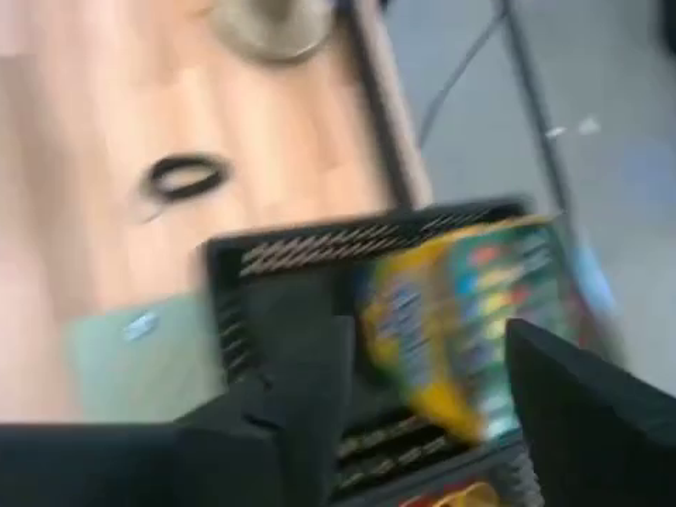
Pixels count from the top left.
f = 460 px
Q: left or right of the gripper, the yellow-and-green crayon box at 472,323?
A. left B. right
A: B. right
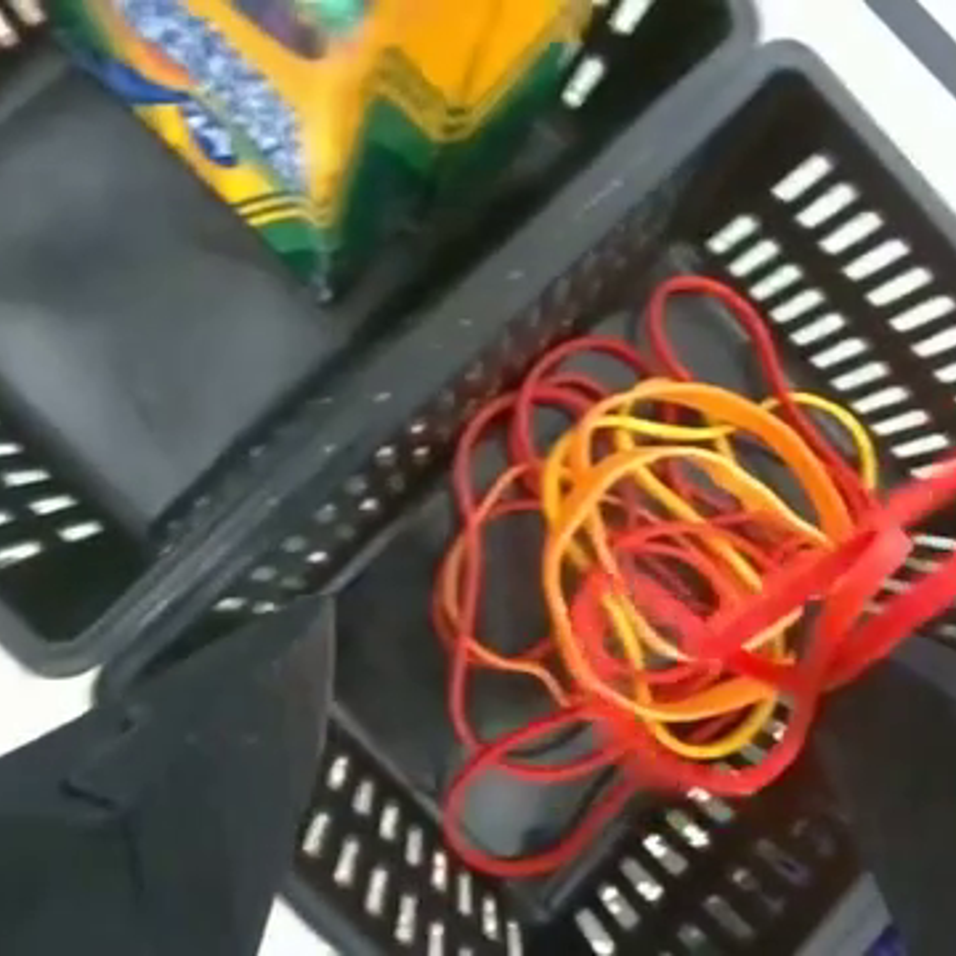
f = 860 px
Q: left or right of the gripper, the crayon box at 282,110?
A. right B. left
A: B. left
